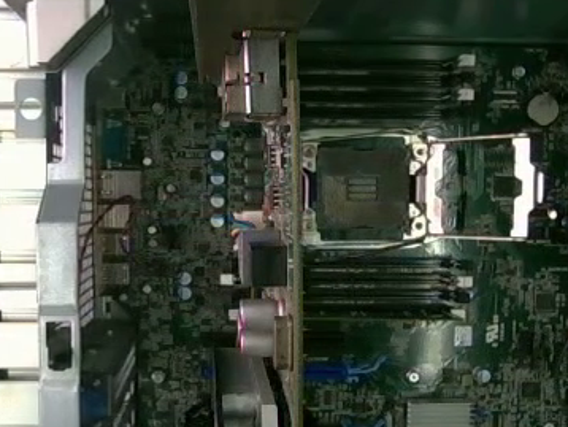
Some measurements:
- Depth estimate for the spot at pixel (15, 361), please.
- 0.397 m
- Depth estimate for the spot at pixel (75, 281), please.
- 0.239 m
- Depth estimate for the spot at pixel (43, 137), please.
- 0.252 m
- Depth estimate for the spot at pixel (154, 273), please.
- 0.389 m
